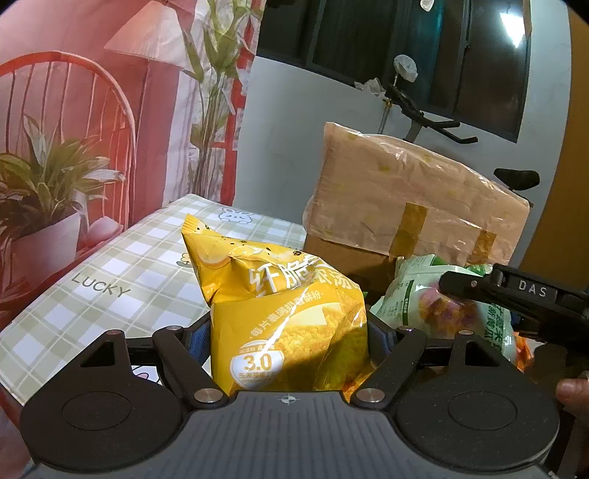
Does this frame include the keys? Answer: no
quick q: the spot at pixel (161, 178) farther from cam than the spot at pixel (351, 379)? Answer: yes
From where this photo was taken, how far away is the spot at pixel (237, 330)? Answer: I'd say 0.102 m.
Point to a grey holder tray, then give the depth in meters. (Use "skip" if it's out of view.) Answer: skip
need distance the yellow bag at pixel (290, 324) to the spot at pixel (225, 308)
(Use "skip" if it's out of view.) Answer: ~0.027 m
